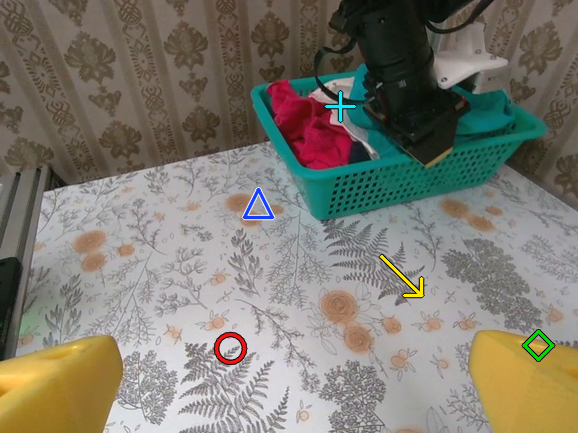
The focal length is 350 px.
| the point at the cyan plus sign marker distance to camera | 460 mm |
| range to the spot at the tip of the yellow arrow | 390 mm |
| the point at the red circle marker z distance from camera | 347 mm |
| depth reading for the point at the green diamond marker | 80 mm |
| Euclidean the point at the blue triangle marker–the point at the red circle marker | 221 mm |
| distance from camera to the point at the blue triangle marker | 510 mm |
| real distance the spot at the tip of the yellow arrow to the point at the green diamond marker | 327 mm |
